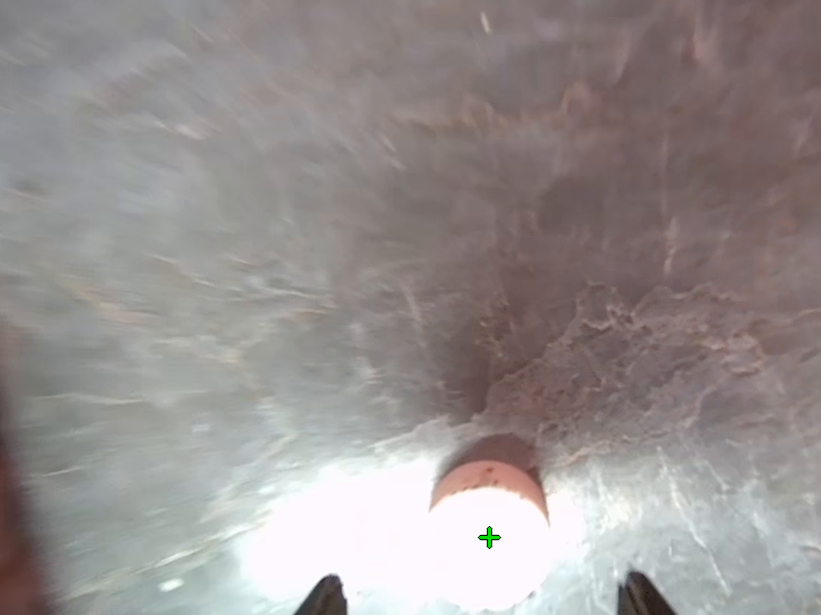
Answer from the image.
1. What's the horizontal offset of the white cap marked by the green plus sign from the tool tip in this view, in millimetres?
4 millimeters to the right
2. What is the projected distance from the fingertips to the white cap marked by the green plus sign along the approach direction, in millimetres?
26 millimeters
